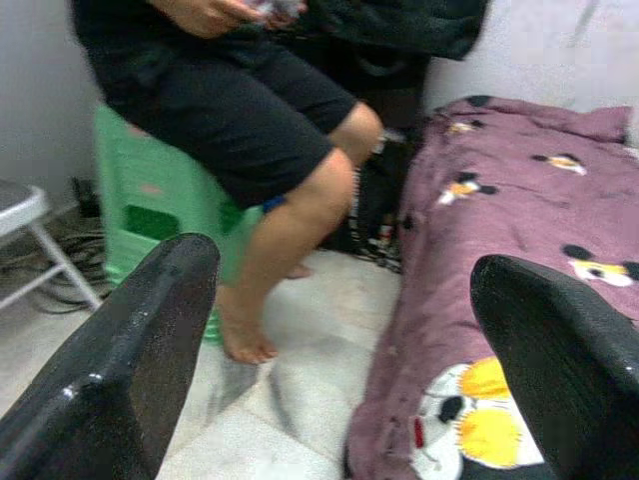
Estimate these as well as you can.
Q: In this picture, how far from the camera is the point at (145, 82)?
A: Around 62.5 cm.
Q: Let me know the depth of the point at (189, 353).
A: Around 8.4 cm.
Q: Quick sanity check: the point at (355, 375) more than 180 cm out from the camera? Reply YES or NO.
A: NO.
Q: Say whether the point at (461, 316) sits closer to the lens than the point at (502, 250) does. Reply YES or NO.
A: YES.
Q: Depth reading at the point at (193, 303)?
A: Around 8.3 cm.
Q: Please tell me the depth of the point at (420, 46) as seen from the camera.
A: Around 95.8 cm.
